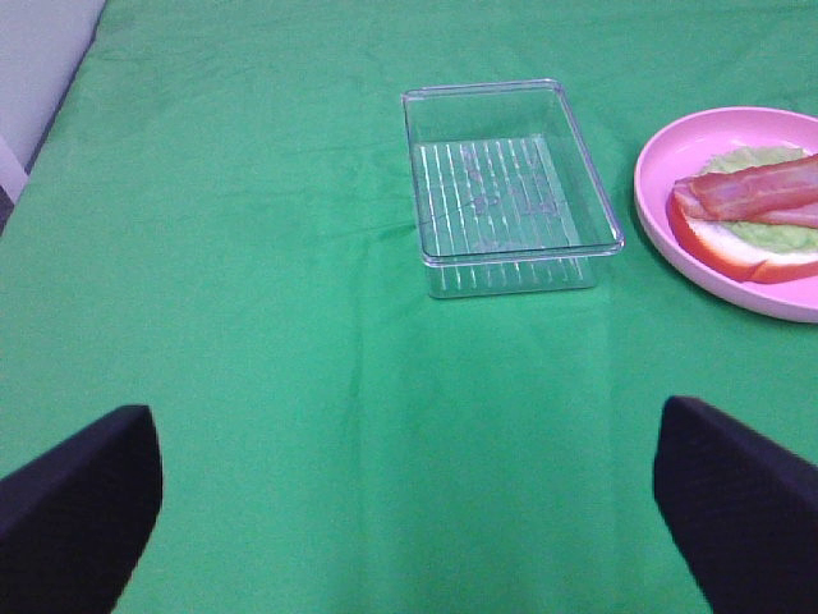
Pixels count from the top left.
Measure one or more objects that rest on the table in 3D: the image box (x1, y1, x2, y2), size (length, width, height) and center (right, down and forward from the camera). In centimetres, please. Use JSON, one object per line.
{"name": "clear plastic container", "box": [403, 79, 624, 298], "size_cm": [19.2, 13.0, 4.9], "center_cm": [7.0, -9.6, 48.1]}

